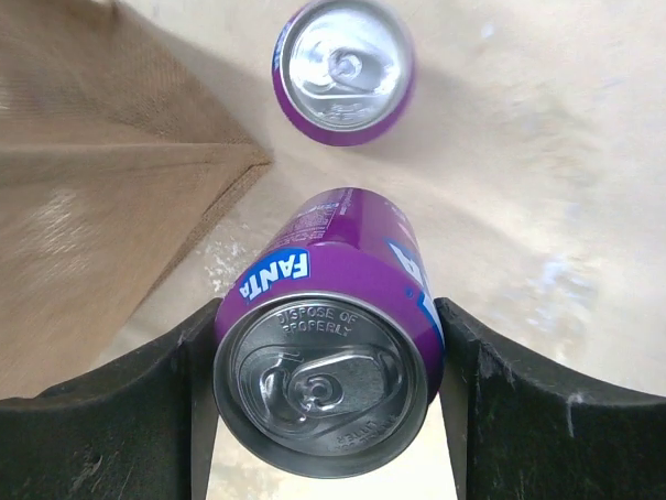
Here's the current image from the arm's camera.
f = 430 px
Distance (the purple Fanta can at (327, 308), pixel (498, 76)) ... 10 inches.
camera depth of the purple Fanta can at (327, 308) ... 4 inches.
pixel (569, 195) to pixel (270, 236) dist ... 9 inches.
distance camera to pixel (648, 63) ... 11 inches.
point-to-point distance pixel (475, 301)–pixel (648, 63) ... 8 inches.
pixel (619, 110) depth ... 12 inches.
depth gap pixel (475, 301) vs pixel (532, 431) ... 10 inches.
